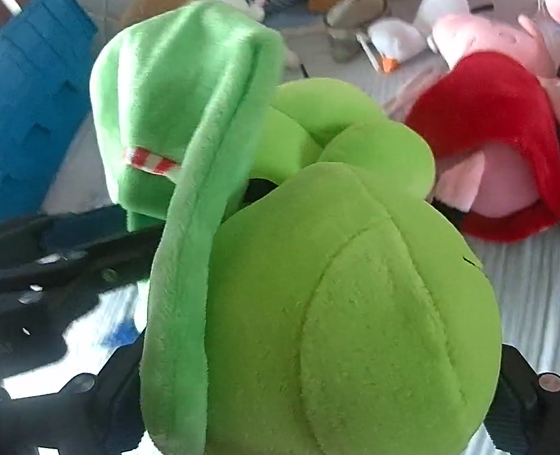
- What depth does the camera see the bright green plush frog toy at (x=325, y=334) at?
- 75 mm
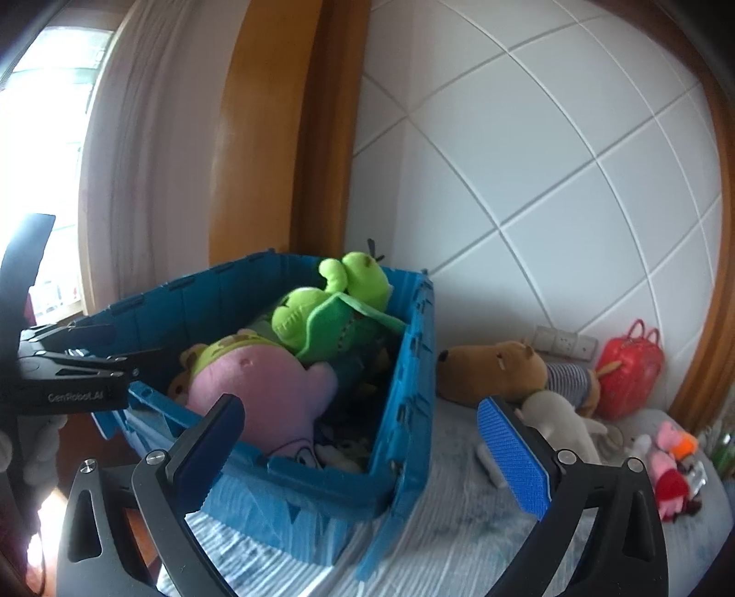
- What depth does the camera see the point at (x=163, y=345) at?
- 368 mm
